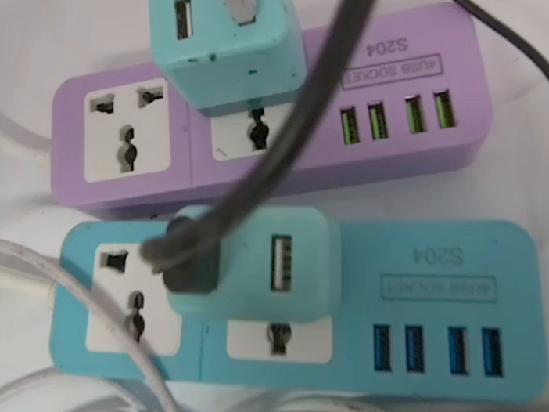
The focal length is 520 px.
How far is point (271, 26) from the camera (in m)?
0.141
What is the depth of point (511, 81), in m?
0.197
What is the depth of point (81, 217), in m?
0.218
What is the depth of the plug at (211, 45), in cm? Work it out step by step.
Physical span: about 4.2 cm
Edges: (154, 59), (299, 24)
Apparent span = sqrt((299 - 154)^2 + (59 - 24)^2) = 149 px
Depth = focal length * physical span / apparent span = 520 * 4.2 / 149 = 14.7 cm
